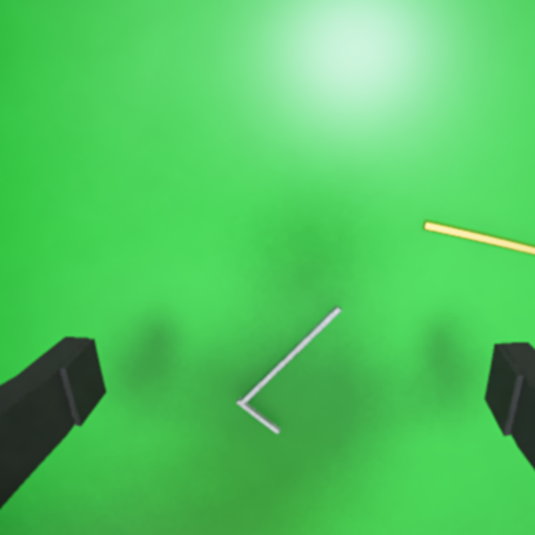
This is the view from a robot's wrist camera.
Is the gripper lined up with the hex key @ (281, 366) to within 0.8 inches?
A) Yes B) No
B
Are my finger tips less than 2 inches off from the driver bit @ (488, 239)?
A) No B) Yes
A
What distance lies between the spot at (483, 301) and the tips of the gripper?
A) 2.8 inches B) 4.5 inches
B
Which way and how far, horizontally and vertically, to line the fingers up with the spot at (277, 505)?
A) 0.7 inches left, 5.4 inches up B) 0.7 inches left, 5.4 inches down
B
